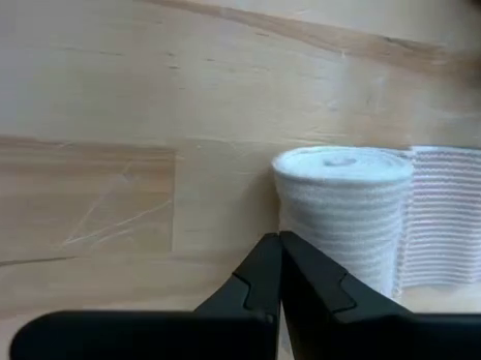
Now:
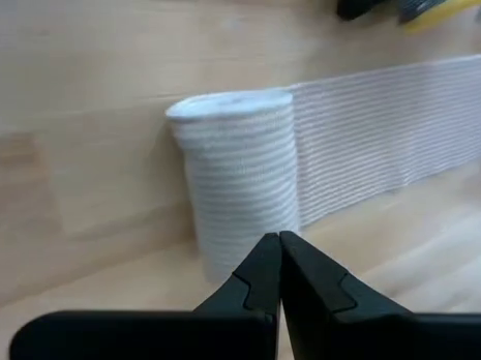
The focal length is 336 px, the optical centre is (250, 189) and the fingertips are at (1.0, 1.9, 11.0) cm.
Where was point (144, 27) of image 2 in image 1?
[289, 68]
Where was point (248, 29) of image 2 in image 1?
[397, 90]
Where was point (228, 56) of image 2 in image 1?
[366, 111]
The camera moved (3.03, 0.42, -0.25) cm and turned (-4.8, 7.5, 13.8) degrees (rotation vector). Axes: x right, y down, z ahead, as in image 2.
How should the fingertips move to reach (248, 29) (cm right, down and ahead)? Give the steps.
Same point in image 1: (397, 90)
Lens distortion: small
With the camera's turn undone = (397, 90) rotated by (4.8, -7.5, -13.8) degrees = (321, 37)
Parallax in x = 321 − 248 = 73 px
Pixels from centre = 321 − 250 = 71 px
Depth = (focal length × move right − pixels from centre × move ahead) ÷ parallax = (336 × 3.03 − 71 × (-0.25)) ÷ 73 = (1018.08 − (-17.75)) ÷ 73 = 1035.83 ÷ 73 = 14.2 cm
Right of the camera = (x − centre x) × depth ÷ focal length = (248 − 250) × 14.2 ÷ 336 = -0.1 cm
Down from the camera = (y − centre y) × depth ÷ focal length = (29 − 189) × 14.2 ÷ 336 = -6.8 cm
Offset = (right, down, depth) − fingertips = (-0.1, -6.8, 14.2) − (1.0, 1.9, 11.0) = (-1.1, -8.7, 3.2) cm
Between the fingers? no
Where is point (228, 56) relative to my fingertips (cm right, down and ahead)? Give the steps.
Same point in image 1: (366, 111)
Lens distortion: small
With the camera's turn undone = (366, 111) rotated by (4.8, -7.5, -13.8) degrees = (297, 64)
Parallax in x = 297 − 228 = 69 px
Pixels from centre = 297 − 250 = 47 px
Depth = (focal length × move right − pixels from centre × move ahead) ÷ parallax = (336 × 3.03 − 47 × (-0.25)) ÷ 69 = (1018.08 − (-11.75)) ÷ 69 = 1029.83 ÷ 69 = 14.9 cm
Right of the camera = (x − centre x) × depth ÷ focal length = (228 − 250) × 14.9 ÷ 336 = -1.0 cm
Down from the camera = (y − centre y) × depth ÷ focal length = (56 − 189) × 14.9 ÷ 336 = -5.9 cm
Offset = (right, down, depth) − fingertips = (-1.0, -5.9, 14.9) − (1.0, 1.9, 11.0) = (-2.0, -7.8, 3.9) cm
Between the fingers? no
